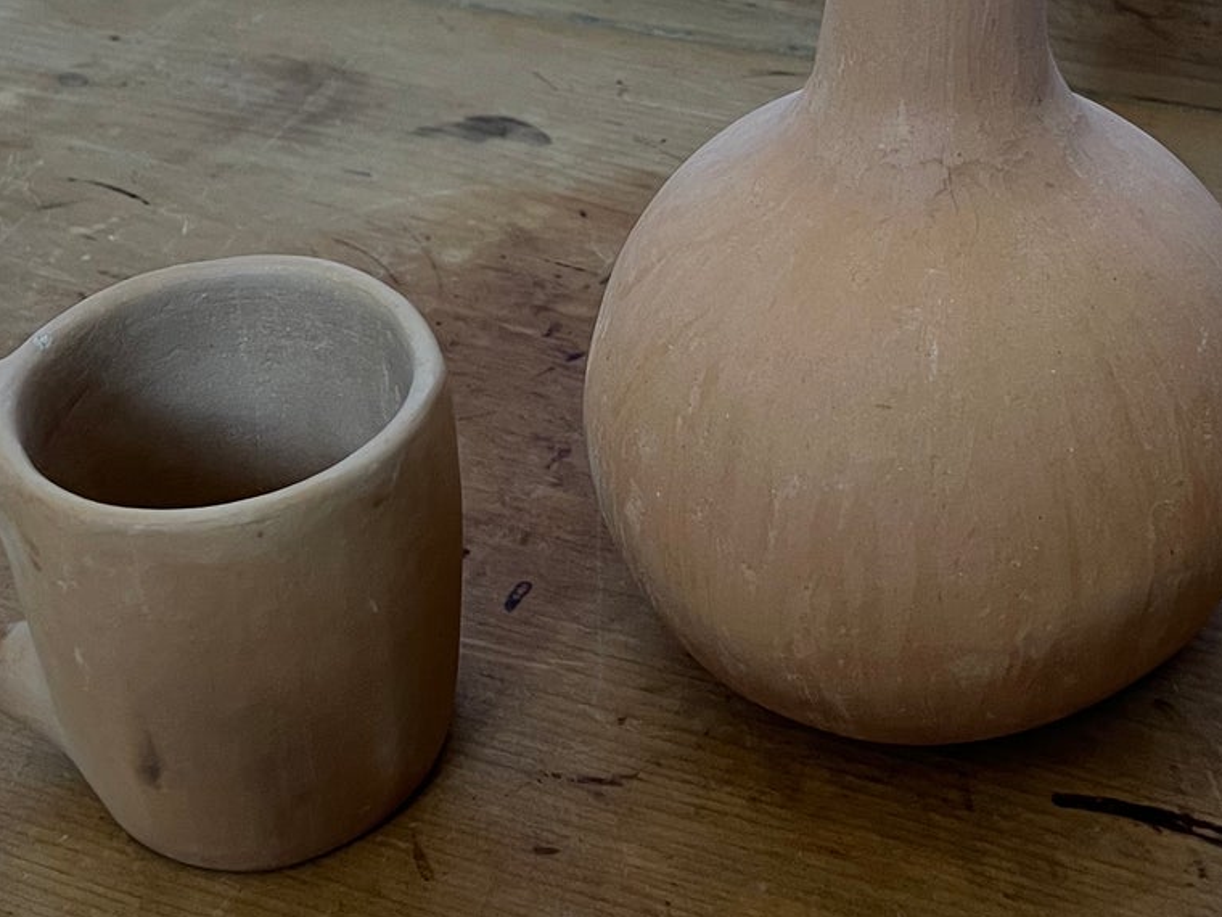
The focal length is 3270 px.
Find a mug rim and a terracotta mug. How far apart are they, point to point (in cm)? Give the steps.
Mug rim: at (251, 497), depth ≈ 58.9 cm
Terracotta mug: at (193, 547), depth ≈ 54.7 cm
Offset in the image plane ≈ 0.6 cm
Depth offset = 58.9 - 54.7 = 4.2 cm
Straight-line distance = sqrt(offset in the image plane^2 + depth offset^2) = sqrt(0.6^2 + 4.2^2) = 4.2 cm
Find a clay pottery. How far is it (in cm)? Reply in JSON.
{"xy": [930, 290], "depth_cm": 57.4}
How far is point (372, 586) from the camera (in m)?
0.569
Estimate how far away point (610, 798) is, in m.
0.614
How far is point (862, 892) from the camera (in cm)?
59.2
